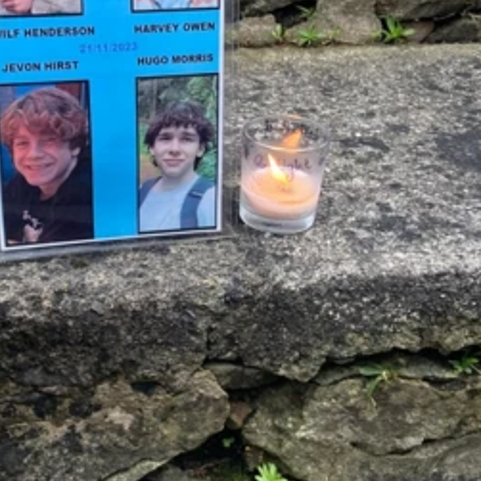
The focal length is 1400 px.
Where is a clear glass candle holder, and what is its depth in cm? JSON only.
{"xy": [282, 173], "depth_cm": 105.3}
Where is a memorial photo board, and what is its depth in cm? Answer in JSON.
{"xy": [102, 33], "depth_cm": 96.5}
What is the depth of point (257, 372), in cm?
105.1
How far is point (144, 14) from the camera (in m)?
0.967
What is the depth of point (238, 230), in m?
1.069
